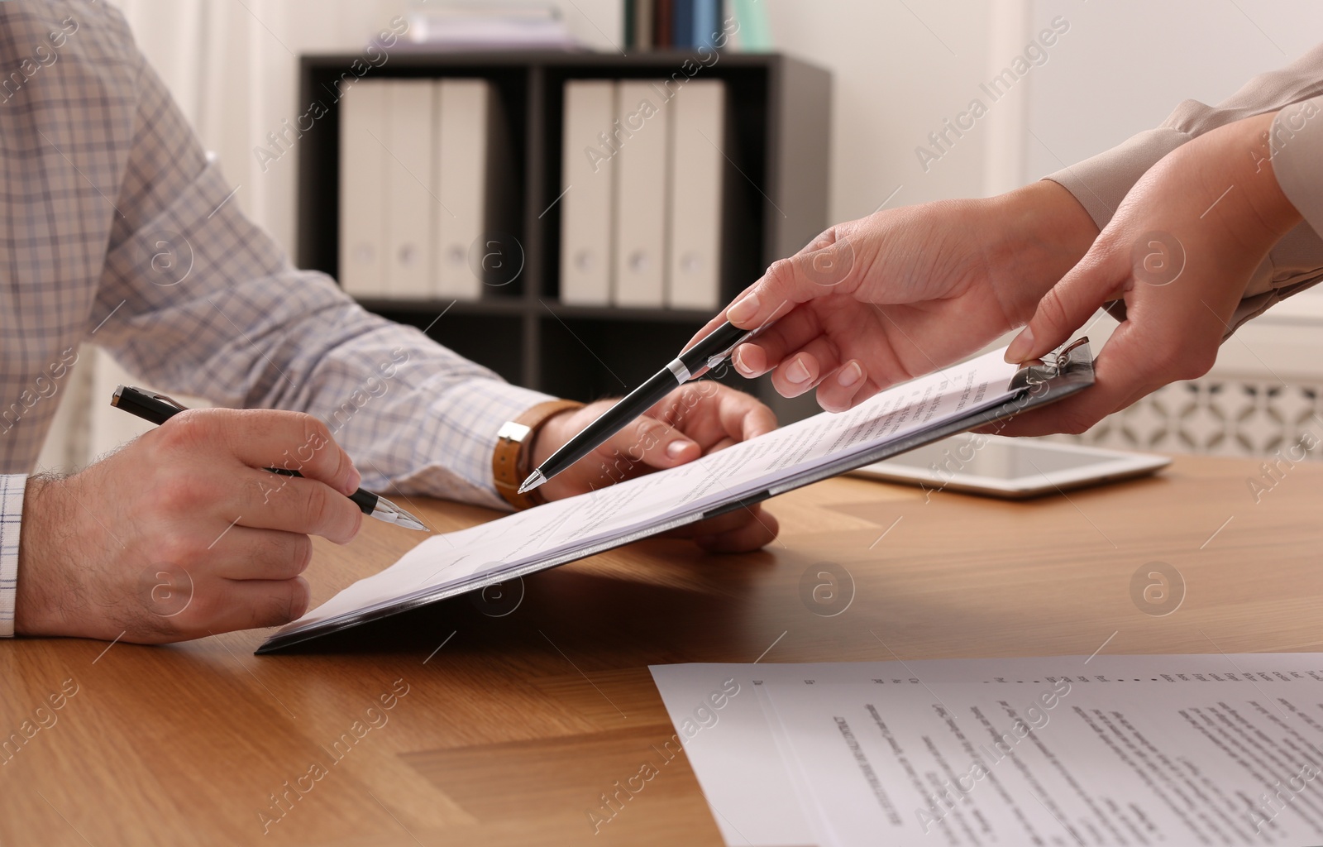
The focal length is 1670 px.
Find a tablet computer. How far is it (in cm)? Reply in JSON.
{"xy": [1010, 465], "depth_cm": 86.4}
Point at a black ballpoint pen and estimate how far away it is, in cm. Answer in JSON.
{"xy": [171, 409], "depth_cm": 60.9}
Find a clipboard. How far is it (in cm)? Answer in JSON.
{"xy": [1023, 384], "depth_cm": 52.5}
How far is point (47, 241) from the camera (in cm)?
86.3
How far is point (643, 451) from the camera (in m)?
0.730
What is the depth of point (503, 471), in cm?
76.7
